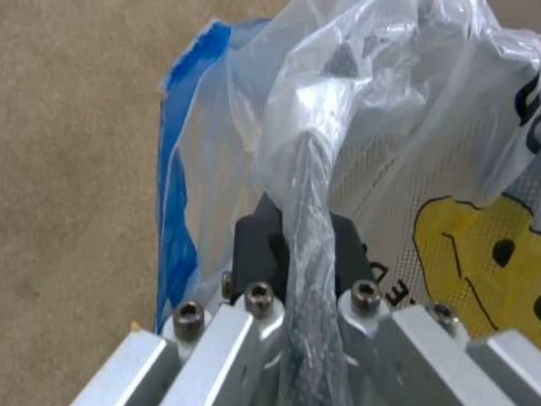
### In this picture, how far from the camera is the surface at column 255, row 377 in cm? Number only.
9.0

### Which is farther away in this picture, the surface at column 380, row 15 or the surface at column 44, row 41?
surface at column 44, row 41

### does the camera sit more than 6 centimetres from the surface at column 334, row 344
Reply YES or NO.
YES

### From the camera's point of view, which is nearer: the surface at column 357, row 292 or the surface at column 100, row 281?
surface at column 357, row 292

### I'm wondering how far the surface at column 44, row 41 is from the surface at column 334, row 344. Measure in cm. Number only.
57.9

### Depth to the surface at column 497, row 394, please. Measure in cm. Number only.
6.8

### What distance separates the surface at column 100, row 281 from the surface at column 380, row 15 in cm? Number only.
40.4

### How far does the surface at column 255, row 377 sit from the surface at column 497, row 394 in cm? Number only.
5.3

